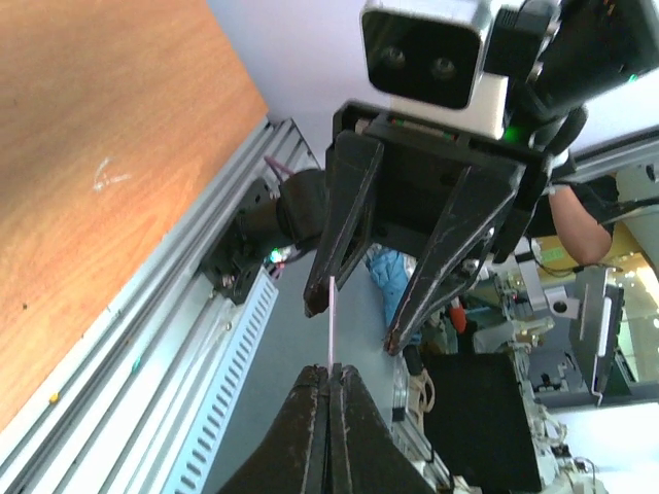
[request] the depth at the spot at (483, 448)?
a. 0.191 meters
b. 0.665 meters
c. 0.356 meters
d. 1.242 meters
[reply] d
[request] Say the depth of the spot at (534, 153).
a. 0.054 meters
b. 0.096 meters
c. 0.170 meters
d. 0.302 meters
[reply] c
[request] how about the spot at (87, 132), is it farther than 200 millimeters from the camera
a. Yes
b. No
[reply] a
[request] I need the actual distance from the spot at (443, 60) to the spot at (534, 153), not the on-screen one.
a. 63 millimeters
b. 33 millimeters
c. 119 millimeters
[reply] a
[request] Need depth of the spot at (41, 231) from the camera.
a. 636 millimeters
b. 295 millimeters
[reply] b
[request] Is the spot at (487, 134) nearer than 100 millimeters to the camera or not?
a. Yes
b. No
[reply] b
